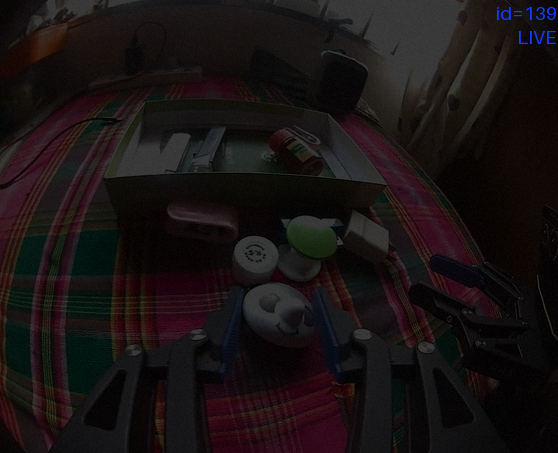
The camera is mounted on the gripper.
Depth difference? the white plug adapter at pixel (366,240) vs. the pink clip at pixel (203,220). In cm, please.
I'd say 3.4 centimeters.
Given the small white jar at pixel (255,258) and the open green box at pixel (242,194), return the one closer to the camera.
That would be the small white jar.
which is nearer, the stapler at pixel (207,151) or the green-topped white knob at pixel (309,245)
Should be the green-topped white knob.
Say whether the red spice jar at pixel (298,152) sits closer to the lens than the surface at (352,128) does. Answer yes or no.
Yes
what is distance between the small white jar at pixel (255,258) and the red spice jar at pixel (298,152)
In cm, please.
They're about 11.5 centimeters apart.
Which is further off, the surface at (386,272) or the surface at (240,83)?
It's the surface at (240,83).
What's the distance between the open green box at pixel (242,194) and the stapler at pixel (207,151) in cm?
Somewhere around 4.8 centimeters.
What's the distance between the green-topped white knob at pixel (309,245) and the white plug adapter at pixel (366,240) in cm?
About 6.1 centimeters apart.
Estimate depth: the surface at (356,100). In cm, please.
Depth: 39.0 centimeters.
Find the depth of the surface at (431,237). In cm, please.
About 23.0 centimeters from the camera.
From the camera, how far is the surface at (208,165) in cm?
The depth is 15.2 centimeters.
